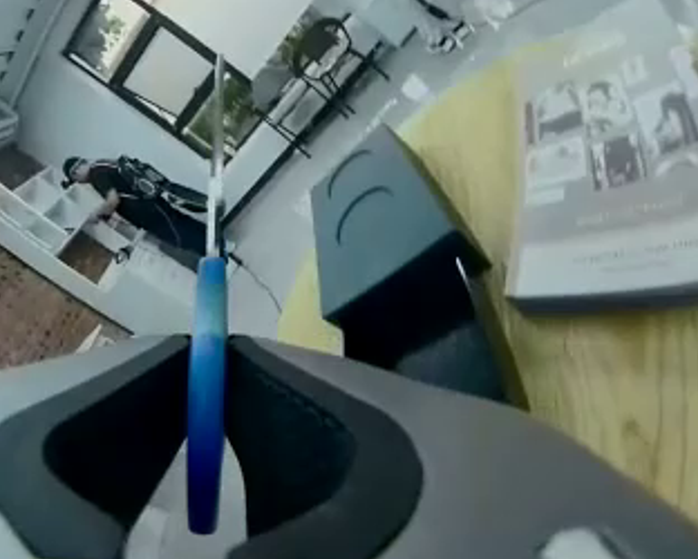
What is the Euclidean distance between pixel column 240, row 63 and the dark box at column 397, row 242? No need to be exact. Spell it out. Three hundred seventeen centimetres.
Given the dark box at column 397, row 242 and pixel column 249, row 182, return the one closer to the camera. The dark box at column 397, row 242.
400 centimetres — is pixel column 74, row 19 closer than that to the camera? Yes.
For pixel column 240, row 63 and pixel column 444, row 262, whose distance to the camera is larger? Pixel column 240, row 63.
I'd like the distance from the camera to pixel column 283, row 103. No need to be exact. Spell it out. Two hundred fifty centimetres.
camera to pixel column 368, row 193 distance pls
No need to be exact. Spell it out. Thirty-nine centimetres.
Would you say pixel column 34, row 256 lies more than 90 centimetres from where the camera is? Yes.
